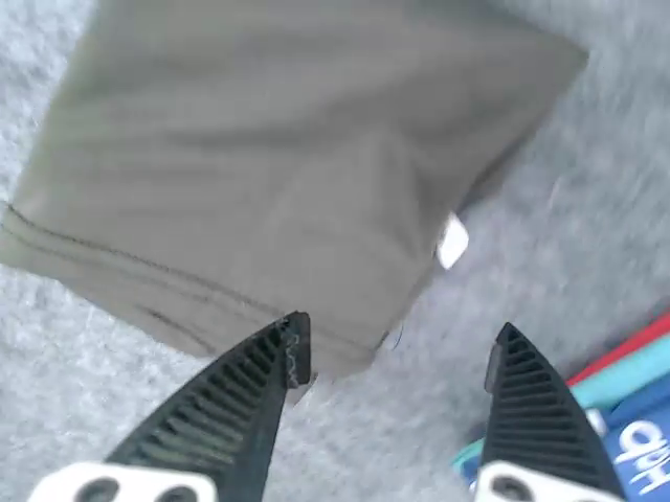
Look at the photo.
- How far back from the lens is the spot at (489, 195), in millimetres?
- 199 millimetres
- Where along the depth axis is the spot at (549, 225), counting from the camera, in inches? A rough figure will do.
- 8 inches
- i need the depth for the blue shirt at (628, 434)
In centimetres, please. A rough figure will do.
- 20 centimetres
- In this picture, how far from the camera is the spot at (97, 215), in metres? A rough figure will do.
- 0.21 metres
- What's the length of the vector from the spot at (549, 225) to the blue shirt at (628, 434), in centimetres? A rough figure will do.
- 9 centimetres
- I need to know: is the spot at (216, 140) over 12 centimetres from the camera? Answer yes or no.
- yes
